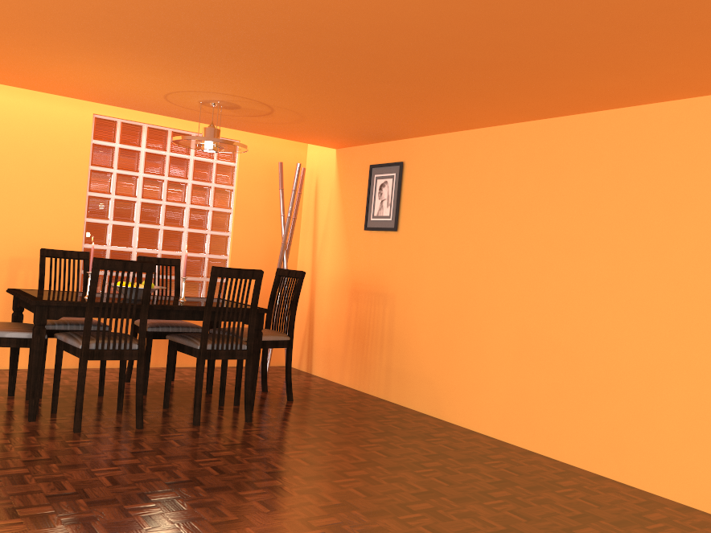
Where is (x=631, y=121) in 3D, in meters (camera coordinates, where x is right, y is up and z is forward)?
(1.27, 0.67, 3.31)

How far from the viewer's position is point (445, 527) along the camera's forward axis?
2457 millimetres

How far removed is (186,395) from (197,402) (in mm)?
732

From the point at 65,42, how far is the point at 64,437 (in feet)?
5.64

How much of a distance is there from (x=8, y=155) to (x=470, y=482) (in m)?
3.45

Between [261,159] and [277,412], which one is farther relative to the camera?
[261,159]

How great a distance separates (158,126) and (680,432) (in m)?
3.82

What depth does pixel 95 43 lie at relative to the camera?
304cm

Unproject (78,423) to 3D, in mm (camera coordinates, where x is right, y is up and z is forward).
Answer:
(-1259, -713, 3223)

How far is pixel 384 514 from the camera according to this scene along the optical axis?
8.32 ft

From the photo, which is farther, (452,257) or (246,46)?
(452,257)

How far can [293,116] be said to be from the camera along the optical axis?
427cm

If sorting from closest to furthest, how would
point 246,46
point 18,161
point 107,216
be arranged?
point 246,46 < point 18,161 < point 107,216

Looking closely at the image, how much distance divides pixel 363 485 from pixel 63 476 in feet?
3.73

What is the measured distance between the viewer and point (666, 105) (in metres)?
3.17

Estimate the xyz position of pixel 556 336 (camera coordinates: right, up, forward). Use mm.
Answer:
(1006, -350, 3572)

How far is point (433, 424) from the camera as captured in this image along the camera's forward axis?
4.06 meters

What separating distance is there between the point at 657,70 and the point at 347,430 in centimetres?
224

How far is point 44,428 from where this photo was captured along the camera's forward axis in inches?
127

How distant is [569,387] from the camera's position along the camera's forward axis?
3.49 meters

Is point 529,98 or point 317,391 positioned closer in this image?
point 529,98

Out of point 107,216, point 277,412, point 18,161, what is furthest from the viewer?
point 107,216

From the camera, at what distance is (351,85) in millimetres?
3377
